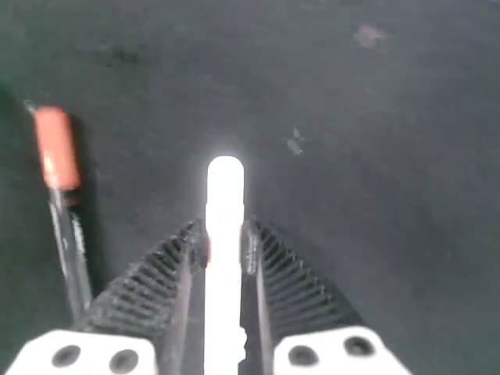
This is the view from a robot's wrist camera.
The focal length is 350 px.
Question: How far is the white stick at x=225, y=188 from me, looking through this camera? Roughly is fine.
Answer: Roughly 12cm.

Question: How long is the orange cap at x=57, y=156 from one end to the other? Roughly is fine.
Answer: Roughly 3cm.

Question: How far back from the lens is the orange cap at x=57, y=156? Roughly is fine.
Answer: Roughly 11cm.

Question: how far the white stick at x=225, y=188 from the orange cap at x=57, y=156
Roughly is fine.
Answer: Roughly 6cm.

